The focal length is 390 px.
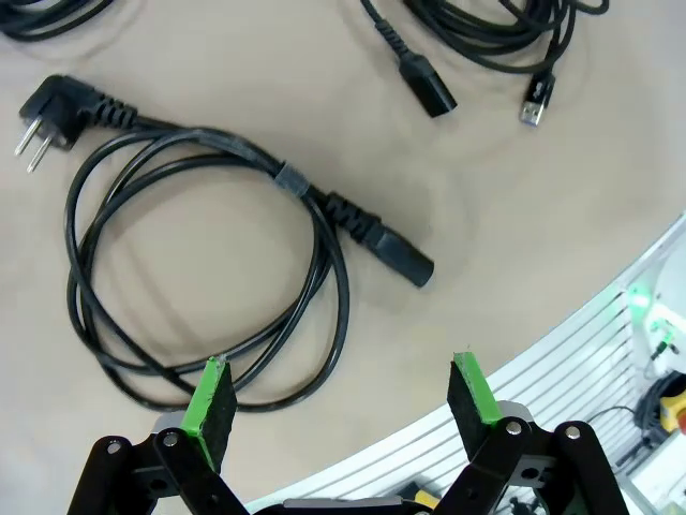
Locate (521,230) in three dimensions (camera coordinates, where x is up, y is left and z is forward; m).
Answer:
(0.020, -0.109, 0.216)

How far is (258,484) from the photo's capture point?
238 millimetres

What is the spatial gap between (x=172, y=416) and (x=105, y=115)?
139 millimetres

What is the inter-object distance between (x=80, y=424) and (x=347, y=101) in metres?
0.263

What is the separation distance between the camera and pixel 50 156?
0.536 feet

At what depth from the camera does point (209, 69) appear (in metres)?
0.168

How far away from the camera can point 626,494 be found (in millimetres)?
480

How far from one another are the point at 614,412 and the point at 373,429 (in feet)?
1.752

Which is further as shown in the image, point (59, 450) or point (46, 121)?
point (59, 450)

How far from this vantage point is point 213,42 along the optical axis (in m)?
0.164

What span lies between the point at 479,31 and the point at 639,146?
0.517ft

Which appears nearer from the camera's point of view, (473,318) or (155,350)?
(155,350)

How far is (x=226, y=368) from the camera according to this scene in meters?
0.132

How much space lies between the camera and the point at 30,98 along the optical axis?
132 millimetres

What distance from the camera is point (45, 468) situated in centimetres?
21.2

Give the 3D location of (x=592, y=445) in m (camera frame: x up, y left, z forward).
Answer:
(-0.049, -0.068, 0.081)

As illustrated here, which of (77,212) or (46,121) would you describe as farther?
(77,212)
